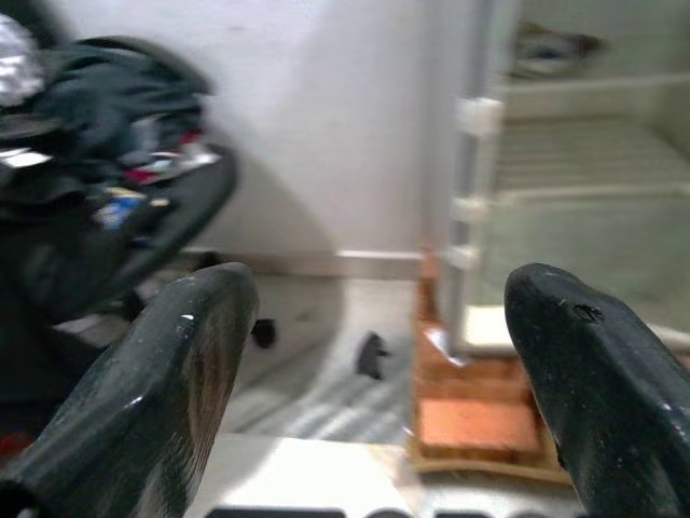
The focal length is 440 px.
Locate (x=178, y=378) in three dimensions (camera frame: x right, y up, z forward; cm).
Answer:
(-2.3, -1.6, 6.2)

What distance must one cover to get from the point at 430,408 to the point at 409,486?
151mm

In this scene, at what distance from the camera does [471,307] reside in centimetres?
70.5

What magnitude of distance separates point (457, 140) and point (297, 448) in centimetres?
68.5

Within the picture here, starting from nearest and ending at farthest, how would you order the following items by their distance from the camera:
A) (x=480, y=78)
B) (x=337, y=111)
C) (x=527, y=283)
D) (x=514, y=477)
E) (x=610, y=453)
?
(x=610, y=453) < (x=527, y=283) < (x=480, y=78) < (x=514, y=477) < (x=337, y=111)

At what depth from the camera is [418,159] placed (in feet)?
3.350

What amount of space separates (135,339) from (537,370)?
7.3 centimetres

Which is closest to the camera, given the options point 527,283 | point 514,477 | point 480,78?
point 527,283

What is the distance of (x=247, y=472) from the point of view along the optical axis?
87.5 centimetres

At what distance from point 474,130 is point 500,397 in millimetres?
575

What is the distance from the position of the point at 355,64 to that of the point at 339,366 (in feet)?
2.251

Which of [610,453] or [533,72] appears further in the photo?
[533,72]

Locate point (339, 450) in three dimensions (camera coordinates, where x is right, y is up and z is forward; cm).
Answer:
(-0.5, -38.6, 89.9)

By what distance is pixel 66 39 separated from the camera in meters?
0.968

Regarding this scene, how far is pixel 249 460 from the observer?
89.4cm

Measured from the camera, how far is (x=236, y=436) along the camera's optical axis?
3.066 ft

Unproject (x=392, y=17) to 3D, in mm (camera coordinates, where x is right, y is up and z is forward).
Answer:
(105, 495, 868)

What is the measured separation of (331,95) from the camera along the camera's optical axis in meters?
0.966

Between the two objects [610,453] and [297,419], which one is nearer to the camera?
[610,453]

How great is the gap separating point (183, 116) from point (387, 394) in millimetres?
725

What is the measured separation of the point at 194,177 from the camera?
0.833 meters

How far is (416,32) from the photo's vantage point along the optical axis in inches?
34.49

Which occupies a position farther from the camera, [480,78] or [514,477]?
[514,477]
